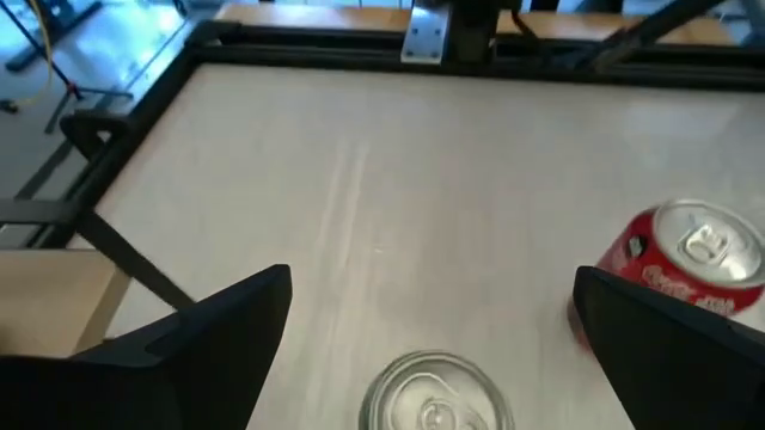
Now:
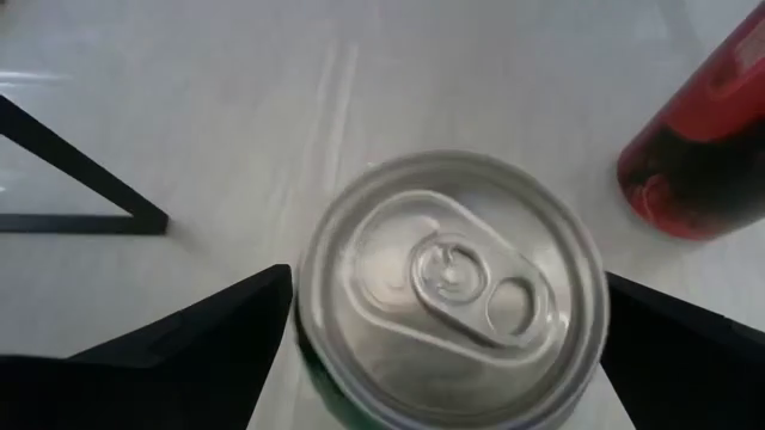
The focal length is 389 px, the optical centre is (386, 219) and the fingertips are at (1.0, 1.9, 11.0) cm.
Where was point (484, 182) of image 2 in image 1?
[460, 369]
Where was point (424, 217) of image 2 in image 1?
[428, 387]
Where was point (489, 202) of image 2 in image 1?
[461, 381]
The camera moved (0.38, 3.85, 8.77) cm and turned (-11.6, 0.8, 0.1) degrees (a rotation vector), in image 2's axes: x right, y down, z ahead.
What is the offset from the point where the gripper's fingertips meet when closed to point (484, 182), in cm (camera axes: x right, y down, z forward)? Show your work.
Same point in image 1: (460, 369)
Lens distortion: small
Corrected for the turn = (460, 369) rotated by (11.6, -0.8, -0.1) degrees = (451, 284)
Shift in y = 284 - 182 = 102 px
Pixels from centre = 284 - 219 = 65 px
Depth = (focal length · move down - pixels from centre · move ahead) / shift = (389 · 3.85 - 65 · 8.77) / 102 = (1497.65 - 570.05) / 102 = 927.6 / 102 = 9.1 cm
Right of the camera = (x - centre x) · depth / focal length = (484 - 386) · 9.1 / 389 = 2.3 cm
Down from the camera = (y - centre y) · depth / focal length = (182 - 219) · 9.1 / 389 = -0.9 cm
From the fingertips = (right, down, depth) - fingertips = (2.3, -0.9, 9.1) - (1.0, 1.9, 11.0) = (1.3, -2.8, -1.9) cm
If I closed now, would that point be between the fingertips? no
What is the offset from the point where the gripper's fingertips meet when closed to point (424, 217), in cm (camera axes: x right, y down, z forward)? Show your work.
Same point in image 1: (428, 387)
Lens distortion: small
Corrected for the turn = (428, 387) rotated by (11.6, -0.8, -0.1) degrees = (420, 300)
Shift in y = 300 - 217 = 83 px
Pixels from centre = 300 - 219 = 81 px
Depth = (focal length · move down - pixels from centre · move ahead) / shift = (389 · 3.85 - 81 · 8.77) / 83 = (1497.65 - 710.37) / 83 = 787.28 / 83 = 9.5 cm
Right of the camera = (x - centre x) · depth / focal length = (424 - 386) · 9.5 / 389 = 0.9 cm
Down from the camera = (y - centre y) · depth / focal length = (217 - 219) · 9.5 / 389 = 0.0 cm
From the fingertips = (right, down, depth) - fingertips = (0.9, 0.0, 9.5) - (1.0, 1.9, 11.0) = (-0.1, -1.9, -1.5) cm
If I closed now, would that point be between the fingertips? no
